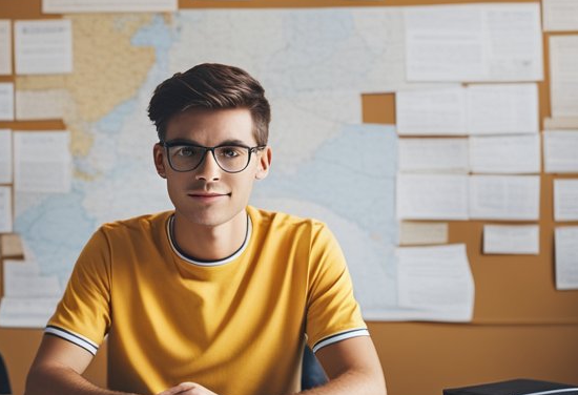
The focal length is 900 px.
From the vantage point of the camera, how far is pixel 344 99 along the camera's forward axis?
2.99 meters

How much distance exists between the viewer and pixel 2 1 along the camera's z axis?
2887mm

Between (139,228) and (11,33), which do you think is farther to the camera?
(11,33)

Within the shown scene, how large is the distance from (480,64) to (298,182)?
725mm

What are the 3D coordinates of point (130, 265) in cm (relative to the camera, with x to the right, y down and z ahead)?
(-33, 14, 184)

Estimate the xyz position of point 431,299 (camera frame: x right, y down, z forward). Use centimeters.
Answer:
(47, 34, 305)

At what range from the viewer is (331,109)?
299cm

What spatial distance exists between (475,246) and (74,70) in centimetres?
146

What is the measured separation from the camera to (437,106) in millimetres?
3027

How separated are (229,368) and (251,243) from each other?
0.86ft

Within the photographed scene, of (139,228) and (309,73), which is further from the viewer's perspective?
(309,73)

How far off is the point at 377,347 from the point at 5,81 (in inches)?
59.6

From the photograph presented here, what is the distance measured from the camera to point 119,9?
291 cm

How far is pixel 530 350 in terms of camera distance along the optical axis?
10.2ft

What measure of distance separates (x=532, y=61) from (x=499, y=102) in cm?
18

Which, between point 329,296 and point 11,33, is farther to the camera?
point 11,33

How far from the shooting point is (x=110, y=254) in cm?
185

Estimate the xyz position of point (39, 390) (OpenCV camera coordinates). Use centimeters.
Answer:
(-45, 35, 161)

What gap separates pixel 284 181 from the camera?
2.97 meters

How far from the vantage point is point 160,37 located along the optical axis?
293cm

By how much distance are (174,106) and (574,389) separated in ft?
3.07
